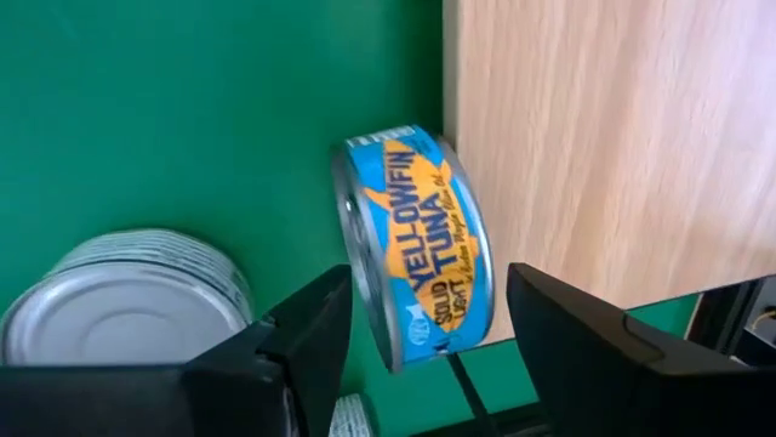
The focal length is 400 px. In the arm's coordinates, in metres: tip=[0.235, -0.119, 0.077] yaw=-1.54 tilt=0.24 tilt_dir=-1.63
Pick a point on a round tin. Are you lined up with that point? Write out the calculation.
Round tin: pixel (410, 219)
Going straight down, the gripper lands at: (424, 284)
Gap right in the picture ≈ -0.002 m
Gap up in the picture ≈ 0.017 m
Picture right, in the arm's axes = (cos(yaw), sin(yaw)) = (cos(-1.54), sin(-1.54)) = (0.031, -1.000)
Picture up, in the arm's axes = (-sin(yaw), cos(yaw)) = (1.000, 0.031)
Move = gap right × picture right + gap up × picture up = -0.002 × (0.031, -1.000) + 0.017 × (1.000, 0.031) = (0.017, 0.003) m
New position = tip + move = (0.235, -0.119) + (0.017, 0.003) = (0.252, -0.116) m
Length of the move = √(0.017² + 0.003²) = 0.017 m
Lined up (within 0.02 m)? 0.017 < 0.02, so yes
